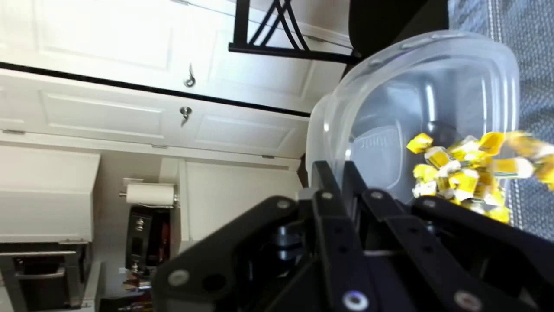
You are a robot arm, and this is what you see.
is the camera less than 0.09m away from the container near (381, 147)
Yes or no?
no
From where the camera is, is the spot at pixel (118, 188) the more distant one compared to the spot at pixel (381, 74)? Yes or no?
yes
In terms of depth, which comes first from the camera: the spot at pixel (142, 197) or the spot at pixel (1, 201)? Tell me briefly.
Looks like the spot at pixel (1, 201).
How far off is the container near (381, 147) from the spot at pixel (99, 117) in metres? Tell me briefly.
They're about 1.59m apart.
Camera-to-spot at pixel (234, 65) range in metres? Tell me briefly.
Estimated at 1.44m.
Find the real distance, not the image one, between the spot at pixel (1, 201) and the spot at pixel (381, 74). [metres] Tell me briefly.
Around 1.72m, point to point.
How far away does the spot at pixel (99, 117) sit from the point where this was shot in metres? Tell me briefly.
Around 1.50m.
